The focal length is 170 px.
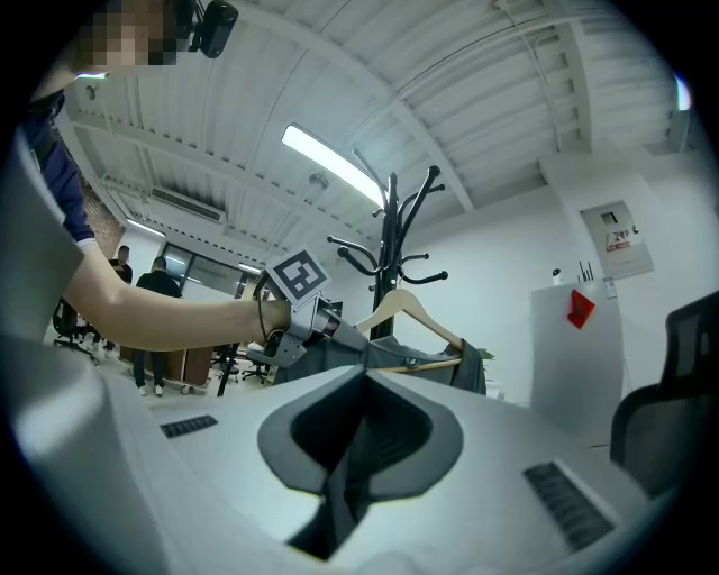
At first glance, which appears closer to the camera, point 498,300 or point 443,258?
point 498,300

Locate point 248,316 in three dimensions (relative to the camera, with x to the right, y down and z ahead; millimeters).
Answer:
(-143, 37, 188)

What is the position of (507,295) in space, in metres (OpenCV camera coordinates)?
(1.214, 0.080, 1.176)

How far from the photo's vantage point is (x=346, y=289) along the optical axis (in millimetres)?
3054

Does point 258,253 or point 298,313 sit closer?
point 298,313

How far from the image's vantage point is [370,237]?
2.822 meters

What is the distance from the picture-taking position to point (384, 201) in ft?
1.451

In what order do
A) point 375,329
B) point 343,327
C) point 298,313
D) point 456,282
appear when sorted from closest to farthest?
point 298,313, point 343,327, point 375,329, point 456,282

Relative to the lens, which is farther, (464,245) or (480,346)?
(464,245)

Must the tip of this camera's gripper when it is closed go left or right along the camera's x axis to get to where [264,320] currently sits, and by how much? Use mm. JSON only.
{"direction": "left", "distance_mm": 116}

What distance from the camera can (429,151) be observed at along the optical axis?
1.132m

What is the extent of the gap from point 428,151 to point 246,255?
457.5 centimetres

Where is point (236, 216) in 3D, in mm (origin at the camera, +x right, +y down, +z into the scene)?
(-2259, -1257, 2496)

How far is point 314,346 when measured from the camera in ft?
0.779

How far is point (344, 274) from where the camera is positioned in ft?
10.737

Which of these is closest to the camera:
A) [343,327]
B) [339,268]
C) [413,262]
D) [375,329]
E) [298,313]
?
[298,313]

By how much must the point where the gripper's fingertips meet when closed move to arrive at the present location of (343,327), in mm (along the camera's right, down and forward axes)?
(-21, 5, 129)

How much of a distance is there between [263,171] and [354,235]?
158.2 centimetres

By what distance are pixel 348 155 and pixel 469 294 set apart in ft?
5.924

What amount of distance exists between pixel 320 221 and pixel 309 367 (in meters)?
2.393

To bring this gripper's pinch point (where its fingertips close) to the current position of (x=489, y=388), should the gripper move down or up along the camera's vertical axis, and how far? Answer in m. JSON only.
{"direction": "down", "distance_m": 0.442}

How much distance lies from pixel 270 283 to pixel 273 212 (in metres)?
2.833

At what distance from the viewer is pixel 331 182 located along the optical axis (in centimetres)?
181.7

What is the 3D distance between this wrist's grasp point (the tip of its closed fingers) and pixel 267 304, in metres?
0.152

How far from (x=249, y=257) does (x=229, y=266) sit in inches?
23.05

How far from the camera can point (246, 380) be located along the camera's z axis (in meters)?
2.506

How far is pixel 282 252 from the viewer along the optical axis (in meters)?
3.590
